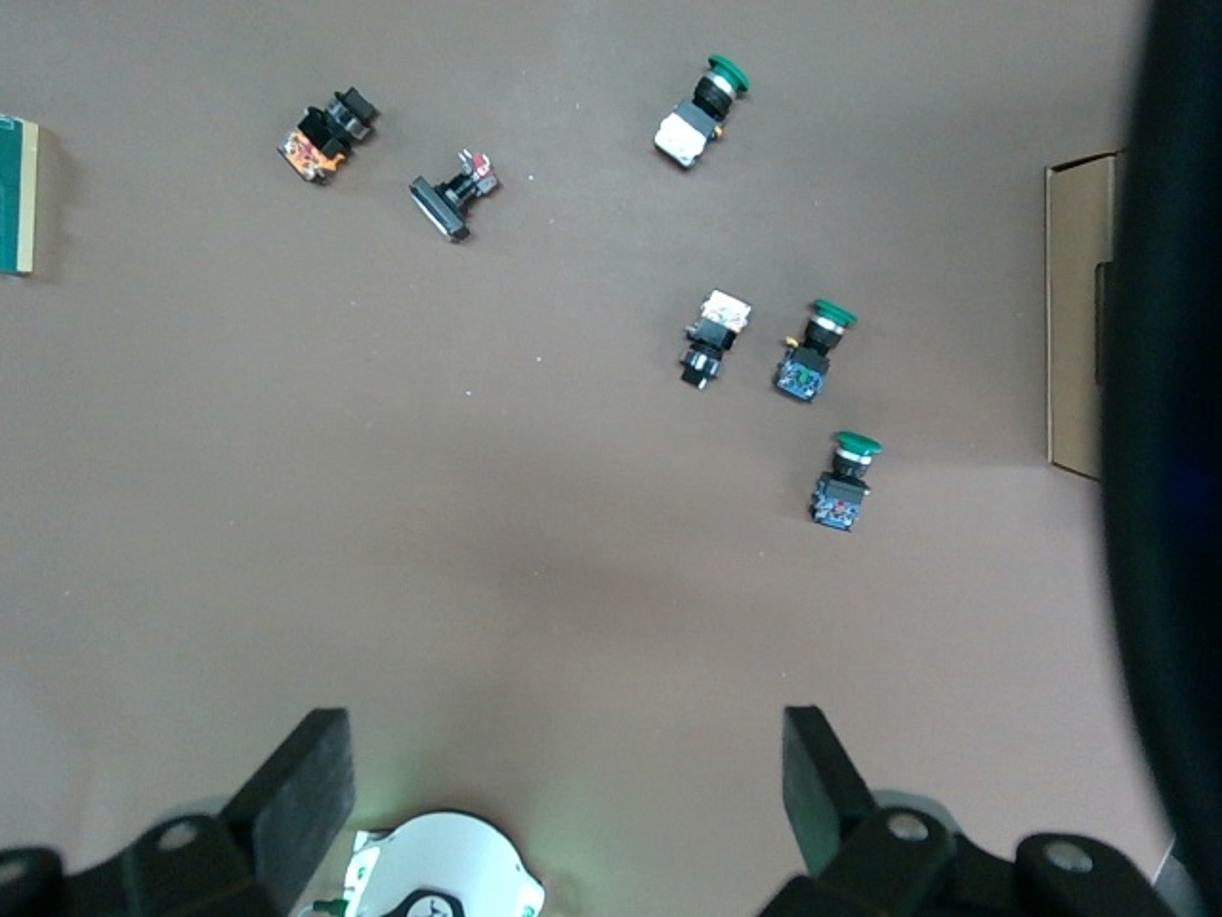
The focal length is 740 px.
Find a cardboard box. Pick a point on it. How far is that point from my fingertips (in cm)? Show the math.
Where the fingertips would meet: pixel (566, 730), depth ≈ 16.4 cm
Cardboard box: pixel (1079, 214), depth ≈ 54.7 cm
Forward = object depth - fingertip depth = 54.7 - 16.4 = 38.3 cm
Right of the fingertips ≈ 35.8 cm
Down from the fingertips ≈ -24.4 cm
Distance = √(forward² + right² + down²) = √(38.3² + 35.8² + (-24.4)²) = 57.8 cm
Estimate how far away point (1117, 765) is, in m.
0.684
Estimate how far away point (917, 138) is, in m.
0.578
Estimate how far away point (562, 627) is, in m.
0.676
